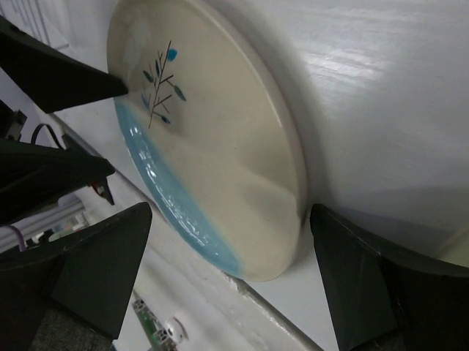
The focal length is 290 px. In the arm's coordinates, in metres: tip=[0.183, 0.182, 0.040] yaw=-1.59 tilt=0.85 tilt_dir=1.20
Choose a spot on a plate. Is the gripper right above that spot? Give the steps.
Plate: at (206, 122)
Going straight down, the gripper lands at: (268, 185)
Error right in the picture ≈ -0.053 m
Error up in the picture ≈ 0.022 m
Picture right, in the arm's axes = (cos(yaw), sin(yaw)) = (cos(-1.59), sin(-1.59)) = (-0.019, -1.000)
Picture up, in the arm's axes = (-sin(yaw), cos(yaw)) = (1.000, -0.019)
Move = error right · picture right + error up · picture up = -0.053 · (-0.019, -1.000) + 0.022 · (1.000, -0.019) = (0.023, 0.053) m
New position = tip + move = (0.183, 0.182) + (0.023, 0.053) = (0.206, 0.235) m
Distance to move = √(0.023² + 0.053²) = 0.058 m
Lined up (within 0.02 m)? 0.058 ≥ 0.02, so no
